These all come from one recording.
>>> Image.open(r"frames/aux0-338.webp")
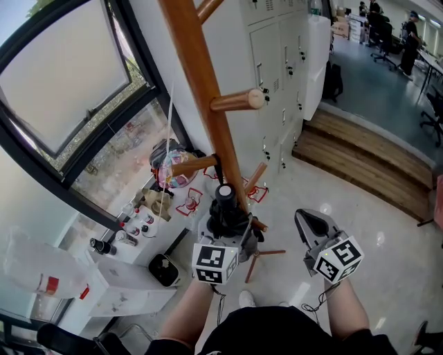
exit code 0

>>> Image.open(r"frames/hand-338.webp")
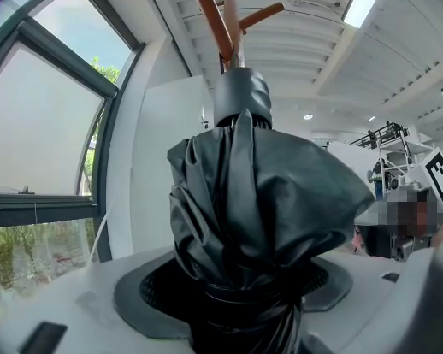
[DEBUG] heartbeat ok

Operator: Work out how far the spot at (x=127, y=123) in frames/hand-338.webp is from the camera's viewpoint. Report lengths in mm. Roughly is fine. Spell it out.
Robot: seven hundred twenty-four millimetres
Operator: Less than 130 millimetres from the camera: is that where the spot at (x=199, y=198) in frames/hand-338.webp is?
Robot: yes
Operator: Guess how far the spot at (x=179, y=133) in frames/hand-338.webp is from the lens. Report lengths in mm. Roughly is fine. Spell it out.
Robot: six hundred thirty-five millimetres
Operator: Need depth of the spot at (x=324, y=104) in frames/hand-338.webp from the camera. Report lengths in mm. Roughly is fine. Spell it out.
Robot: one thousand seven hundred sixty-nine millimetres
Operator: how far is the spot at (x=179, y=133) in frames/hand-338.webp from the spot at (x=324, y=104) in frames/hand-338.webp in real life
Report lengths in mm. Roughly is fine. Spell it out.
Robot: two thousand six hundred seven millimetres
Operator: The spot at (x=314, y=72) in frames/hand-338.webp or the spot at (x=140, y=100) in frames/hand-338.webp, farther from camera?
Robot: the spot at (x=314, y=72) in frames/hand-338.webp
